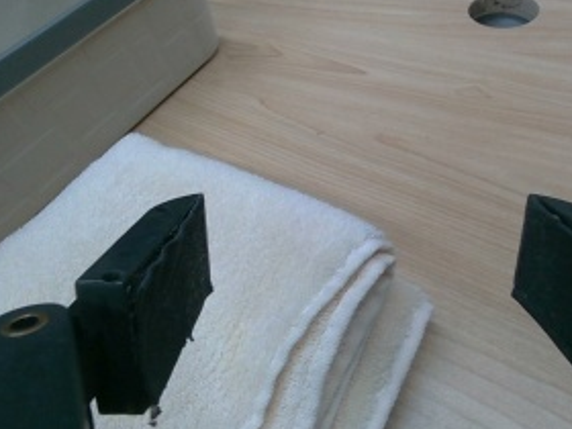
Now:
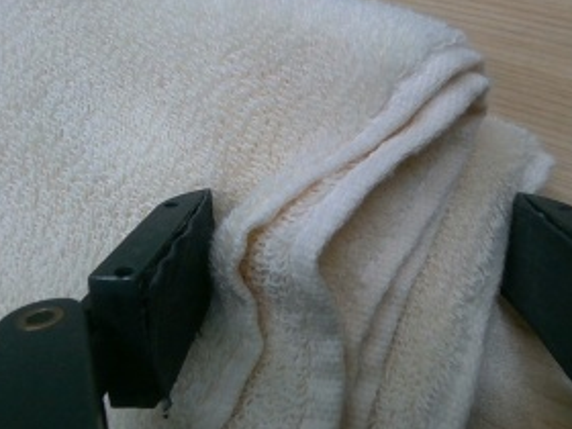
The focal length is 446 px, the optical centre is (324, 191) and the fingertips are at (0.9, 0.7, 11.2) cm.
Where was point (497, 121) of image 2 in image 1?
[400, 281]
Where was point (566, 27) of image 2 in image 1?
[453, 216]
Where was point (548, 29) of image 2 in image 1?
[442, 216]
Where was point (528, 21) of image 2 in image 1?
[431, 209]
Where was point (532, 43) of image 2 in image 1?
[432, 225]
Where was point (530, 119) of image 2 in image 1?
[421, 279]
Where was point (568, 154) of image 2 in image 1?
[445, 300]
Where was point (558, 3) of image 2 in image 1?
[450, 199]
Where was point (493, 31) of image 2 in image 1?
[410, 214]
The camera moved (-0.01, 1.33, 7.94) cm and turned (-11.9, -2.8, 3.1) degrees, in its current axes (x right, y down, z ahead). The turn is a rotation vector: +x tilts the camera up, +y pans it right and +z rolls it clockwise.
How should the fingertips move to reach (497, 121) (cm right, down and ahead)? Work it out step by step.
In image 1: (400, 281)
Lens distortion: small
Without the rotation = (400, 281) rotated by (11.9, 2.8, -3.1) degrees = (423, 183)
Shift in x = 423 - 497 = -74 px
Pixels from centre = 423 - 324 = 99 px
Depth = (focal length × move right - pixels from centre × move ahead) / shift = (446 × (-0.01) - 99 × 7.94) / (-74) = (-4.46 - 786.06) / (-74) = -790.52 / (-74) = 10.7 cm
Right of the camera = (x - centre x) × depth / focal length = (497 - 324) × 10.7 / 446 = 4.2 cm
Down from the camera = (y - centre y) × depth / focal length = (121 - 191) × 10.7 / 446 = -1.7 cm
Offset = (right, down, depth) - fingertips = (4.2, -1.7, 10.7) - (0.9, 0.7, 11.2) = (3.3, -2.4, -0.5) cm
Would the fingertips close on that exact spot? no
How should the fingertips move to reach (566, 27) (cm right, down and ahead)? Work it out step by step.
In image 1: (453, 216)
Lens distortion: small
Without the rotation = (453, 216) rotated by (11.9, 2.8, -3.1) degrees = (477, 115)
Shift in x = 477 - 566 = -89 px
Pixels from centre = 477 - 324 = 153 px
Depth = (focal length × move right - pixels from centre × move ahead) / shift = (446 × (-0.01) - 153 × 7.94) / (-89) = (-4.46 - 1214.82) / (-89) = -1219.28 / (-89) = 13.7 cm
Right of the camera ≈ 7.6 cm
Down from the camera ≈ -5.1 cm
Offset = (right, down, depth) - fingertips = (7.6, -5.1, 13.7) - (0.9, 0.7, 11.2) = (6.7, -5.8, 2.5) cm
Would the fingertips close on that exact spot? no
